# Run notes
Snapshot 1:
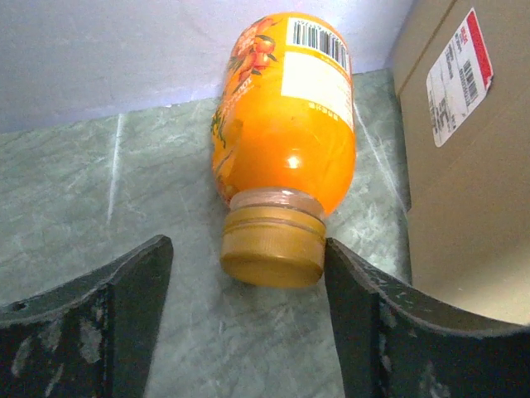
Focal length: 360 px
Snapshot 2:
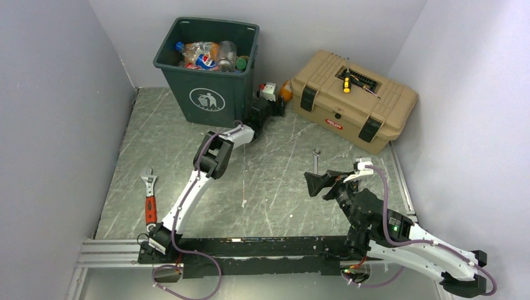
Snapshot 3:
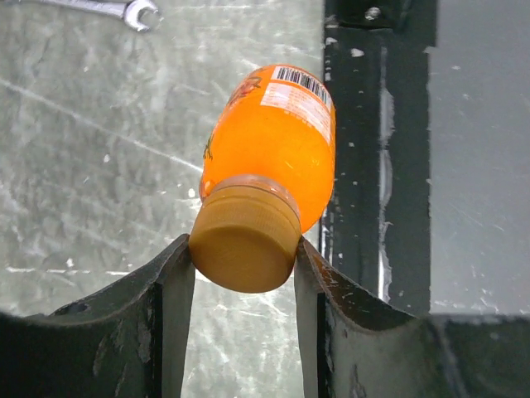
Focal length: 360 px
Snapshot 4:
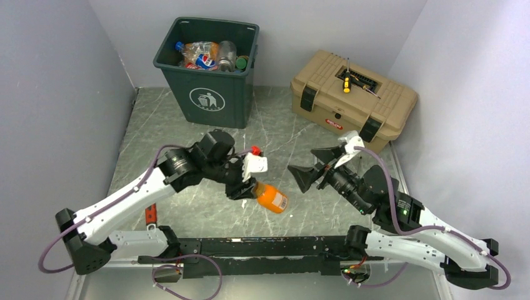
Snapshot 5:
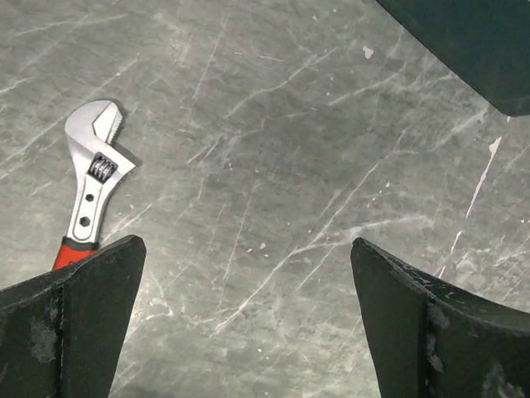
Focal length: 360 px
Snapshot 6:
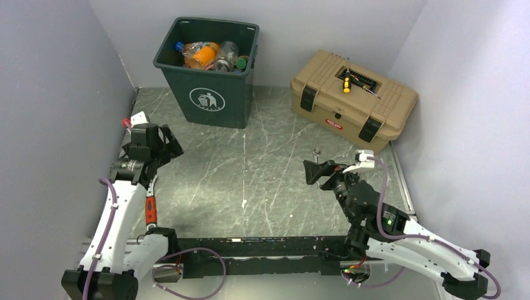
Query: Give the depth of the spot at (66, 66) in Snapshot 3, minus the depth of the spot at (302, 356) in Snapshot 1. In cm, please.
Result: 23 centimetres
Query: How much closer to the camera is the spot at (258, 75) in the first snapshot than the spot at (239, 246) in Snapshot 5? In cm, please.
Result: 19 centimetres
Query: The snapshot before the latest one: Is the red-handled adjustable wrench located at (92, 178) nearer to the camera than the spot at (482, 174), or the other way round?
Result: the red-handled adjustable wrench located at (92, 178)
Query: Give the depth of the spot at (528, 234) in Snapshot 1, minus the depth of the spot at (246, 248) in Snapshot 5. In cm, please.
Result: -24 centimetres
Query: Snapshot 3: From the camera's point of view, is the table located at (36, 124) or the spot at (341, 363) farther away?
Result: the table located at (36, 124)
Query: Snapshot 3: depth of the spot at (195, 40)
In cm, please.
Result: 38 centimetres
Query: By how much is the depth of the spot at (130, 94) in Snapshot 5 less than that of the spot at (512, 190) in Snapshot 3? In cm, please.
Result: 7 centimetres
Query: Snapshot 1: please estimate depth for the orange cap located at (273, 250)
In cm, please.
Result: 12 centimetres
